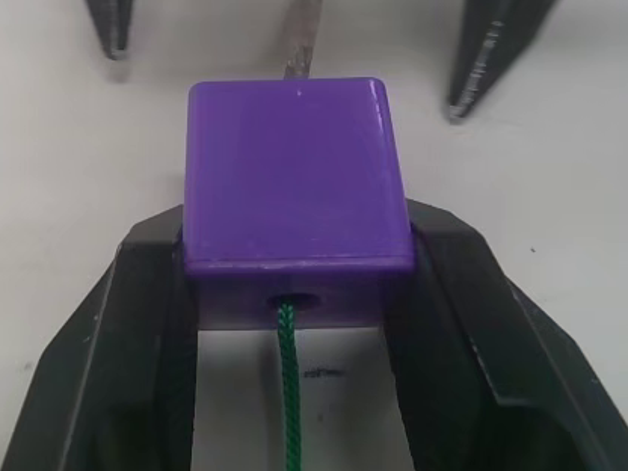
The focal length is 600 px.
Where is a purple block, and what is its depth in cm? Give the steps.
Pixel: (298, 189)
Edges: (184, 206), (406, 201)
Span in the image = √((406 - 184)² + (206 - 201)²) = 222 px
Actual span ≈ 2.9 cm
Distance = focal length × actual span / span in the image = 600 × 2.9 / 222 = 7.8 cm
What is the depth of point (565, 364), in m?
0.06
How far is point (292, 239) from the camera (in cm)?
7.6
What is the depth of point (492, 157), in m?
0.10
